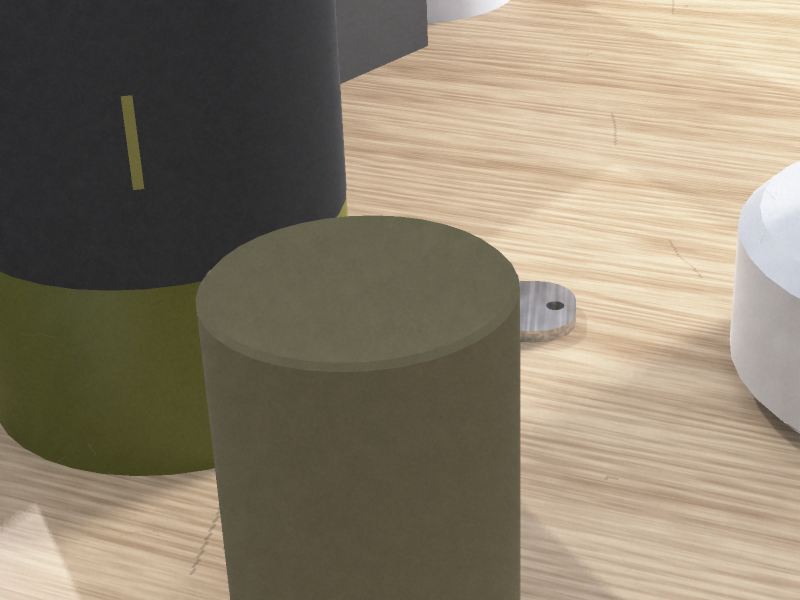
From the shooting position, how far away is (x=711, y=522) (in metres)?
0.274

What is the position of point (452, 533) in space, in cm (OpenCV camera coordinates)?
(0.6, 2.6, 17.5)

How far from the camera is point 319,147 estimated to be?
285 mm

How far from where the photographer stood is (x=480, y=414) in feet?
0.560

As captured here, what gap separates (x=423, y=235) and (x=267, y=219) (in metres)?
0.095

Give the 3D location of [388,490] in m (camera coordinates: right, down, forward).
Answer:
(-0.001, 0.021, 0.169)

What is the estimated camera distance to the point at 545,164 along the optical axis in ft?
1.360

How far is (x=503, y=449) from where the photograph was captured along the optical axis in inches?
6.98

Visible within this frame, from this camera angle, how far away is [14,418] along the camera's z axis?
0.302 metres

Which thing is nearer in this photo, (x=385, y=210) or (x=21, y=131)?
(x=21, y=131)

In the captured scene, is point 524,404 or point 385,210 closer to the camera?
point 524,404

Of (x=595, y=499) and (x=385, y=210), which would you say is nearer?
(x=595, y=499)

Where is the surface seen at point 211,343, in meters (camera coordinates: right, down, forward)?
(-0.021, 0.005, 0.170)

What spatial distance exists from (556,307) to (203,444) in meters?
0.091

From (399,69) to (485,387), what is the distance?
32.4 centimetres

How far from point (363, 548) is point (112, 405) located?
0.124m

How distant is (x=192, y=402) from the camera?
11.29 inches

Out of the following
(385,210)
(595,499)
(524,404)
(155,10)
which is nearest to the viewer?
(155,10)

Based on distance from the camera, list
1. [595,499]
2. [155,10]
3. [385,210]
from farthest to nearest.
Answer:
[385,210] → [595,499] → [155,10]

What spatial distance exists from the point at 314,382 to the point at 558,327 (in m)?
0.174

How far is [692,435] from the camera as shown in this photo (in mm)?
298

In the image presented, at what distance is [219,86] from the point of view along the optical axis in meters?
0.262

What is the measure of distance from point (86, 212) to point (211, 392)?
0.332 ft
